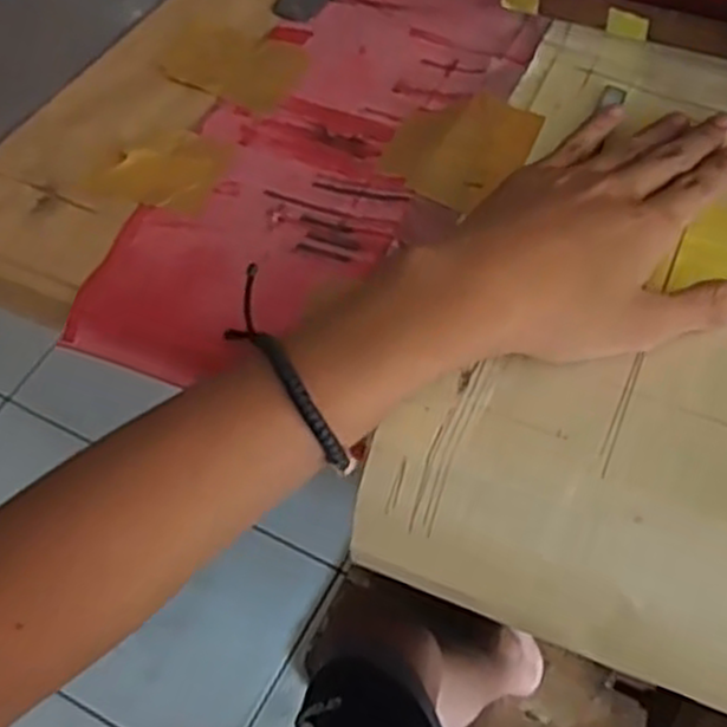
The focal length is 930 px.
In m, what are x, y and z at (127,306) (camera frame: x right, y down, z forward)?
(-0.102, -0.025, 0.414)

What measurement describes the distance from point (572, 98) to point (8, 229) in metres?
0.280

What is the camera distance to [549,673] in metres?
1.143

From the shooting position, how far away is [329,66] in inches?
19.02

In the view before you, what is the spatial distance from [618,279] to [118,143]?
0.847ft

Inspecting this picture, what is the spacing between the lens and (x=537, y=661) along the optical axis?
1.120m

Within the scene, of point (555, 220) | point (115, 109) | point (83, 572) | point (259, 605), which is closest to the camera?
point (83, 572)

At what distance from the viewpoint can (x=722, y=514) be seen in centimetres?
32.8

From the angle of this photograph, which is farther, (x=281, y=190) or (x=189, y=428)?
(x=281, y=190)

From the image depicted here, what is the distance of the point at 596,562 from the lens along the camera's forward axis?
34.7 centimetres

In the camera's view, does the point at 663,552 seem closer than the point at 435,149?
Yes

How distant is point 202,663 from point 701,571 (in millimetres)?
974

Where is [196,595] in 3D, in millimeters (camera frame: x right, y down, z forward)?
(-211, 298, 1224)

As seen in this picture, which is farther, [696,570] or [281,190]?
[281,190]

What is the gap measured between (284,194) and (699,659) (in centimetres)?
26.8

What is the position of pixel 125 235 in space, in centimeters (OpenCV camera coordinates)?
(-10.9, -5.9, 43.6)

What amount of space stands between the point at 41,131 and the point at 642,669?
376 mm

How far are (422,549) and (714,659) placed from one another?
0.117m

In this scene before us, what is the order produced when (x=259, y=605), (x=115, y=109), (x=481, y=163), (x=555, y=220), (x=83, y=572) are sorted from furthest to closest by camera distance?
(x=259, y=605) → (x=115, y=109) → (x=481, y=163) → (x=555, y=220) → (x=83, y=572)

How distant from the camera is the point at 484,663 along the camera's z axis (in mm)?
946

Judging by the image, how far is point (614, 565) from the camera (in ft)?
1.131

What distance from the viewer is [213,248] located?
16.77 inches

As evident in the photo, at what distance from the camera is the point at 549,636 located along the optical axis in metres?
0.364
